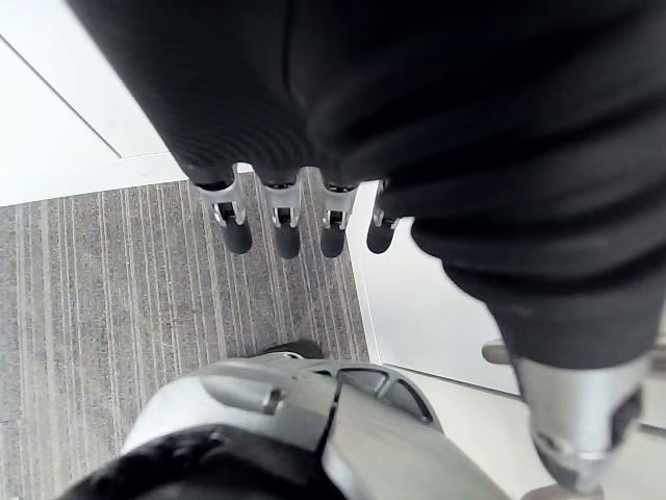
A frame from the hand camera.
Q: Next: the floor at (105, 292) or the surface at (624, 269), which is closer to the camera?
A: surface at (624, 269)
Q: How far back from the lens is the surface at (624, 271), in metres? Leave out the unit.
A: 0.062
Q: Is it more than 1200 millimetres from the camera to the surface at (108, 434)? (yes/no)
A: no
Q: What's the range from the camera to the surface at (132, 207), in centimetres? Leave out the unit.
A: 59.7
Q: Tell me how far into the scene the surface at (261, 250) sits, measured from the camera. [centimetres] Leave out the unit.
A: 60.0
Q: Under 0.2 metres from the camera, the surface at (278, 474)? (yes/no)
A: yes
